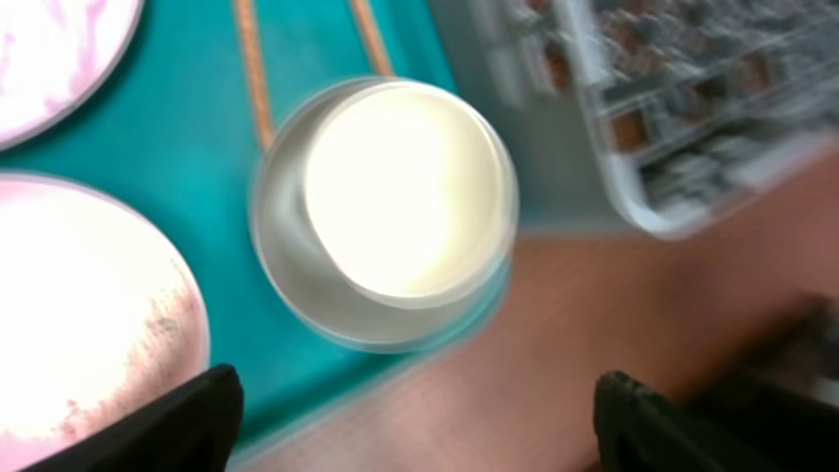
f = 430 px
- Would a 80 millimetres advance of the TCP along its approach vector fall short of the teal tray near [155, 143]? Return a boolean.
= true
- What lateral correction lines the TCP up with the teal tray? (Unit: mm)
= left by 126
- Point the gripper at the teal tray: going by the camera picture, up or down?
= up
